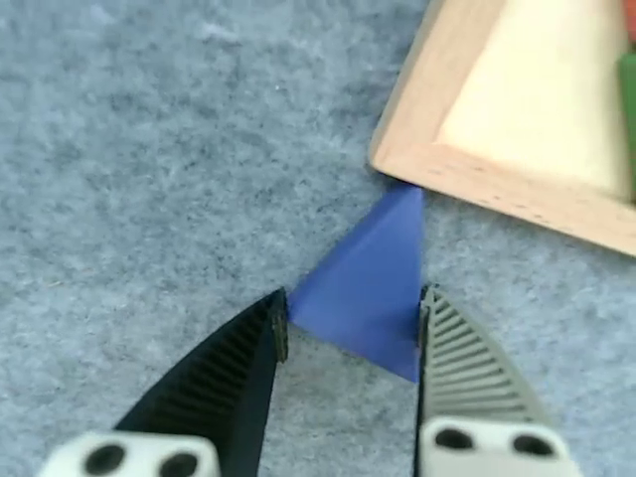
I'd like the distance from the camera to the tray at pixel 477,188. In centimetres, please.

Roughly 9 centimetres from the viewpoint.

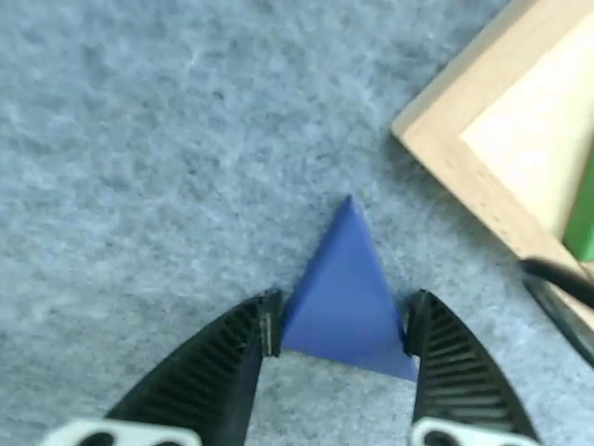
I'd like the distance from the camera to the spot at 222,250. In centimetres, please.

Roughly 11 centimetres from the viewpoint.

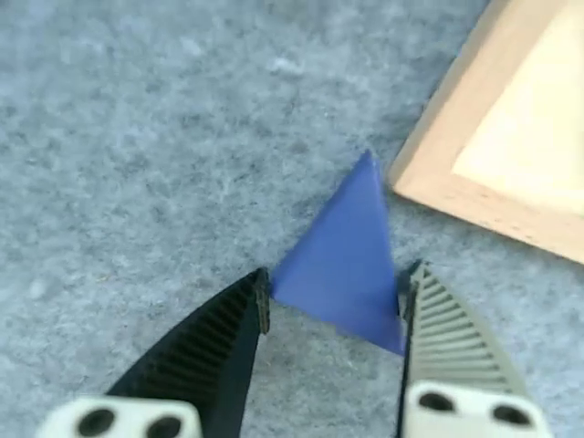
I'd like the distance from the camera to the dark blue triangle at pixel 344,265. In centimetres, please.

Roughly 11 centimetres from the viewpoint.

